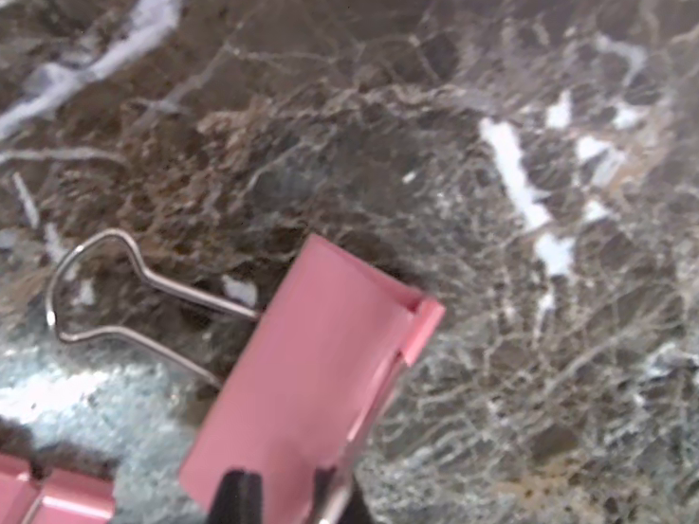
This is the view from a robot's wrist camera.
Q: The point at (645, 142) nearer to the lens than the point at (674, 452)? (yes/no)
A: Yes
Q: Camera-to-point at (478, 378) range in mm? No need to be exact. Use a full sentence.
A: The camera is separated from the point at (478, 378) by 153 mm.
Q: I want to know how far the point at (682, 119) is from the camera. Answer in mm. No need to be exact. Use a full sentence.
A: In camera coordinates, the point at (682, 119) has a depth of 146 mm.
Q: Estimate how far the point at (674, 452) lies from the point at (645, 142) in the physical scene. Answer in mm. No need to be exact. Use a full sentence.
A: A string stretched from the point at (645, 142) to the point at (674, 452) would measure 77 mm.
